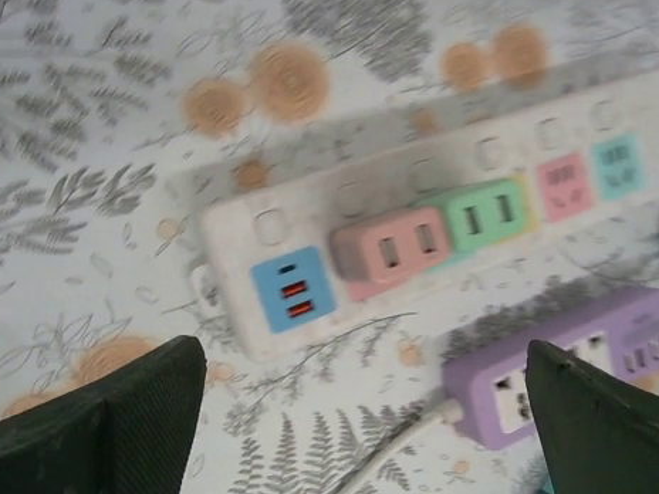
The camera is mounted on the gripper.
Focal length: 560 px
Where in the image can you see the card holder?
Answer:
The camera can't see the card holder from here.
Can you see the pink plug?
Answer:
Yes.
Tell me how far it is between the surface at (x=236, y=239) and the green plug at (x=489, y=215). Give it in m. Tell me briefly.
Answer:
Around 0.115 m.
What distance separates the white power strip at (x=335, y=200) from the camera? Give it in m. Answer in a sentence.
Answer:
The depth is 0.272 m.
